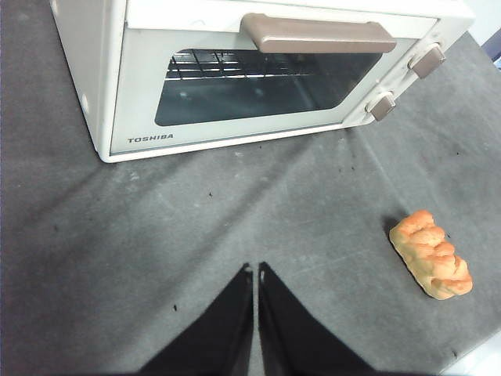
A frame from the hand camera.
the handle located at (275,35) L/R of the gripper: Right
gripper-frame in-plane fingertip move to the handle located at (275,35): Right: 1.2 cm, up: 8.3 cm
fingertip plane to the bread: 22.4 cm
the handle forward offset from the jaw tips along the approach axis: 13.1 cm
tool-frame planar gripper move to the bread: Right: 20.5 cm, down: 15.4 cm
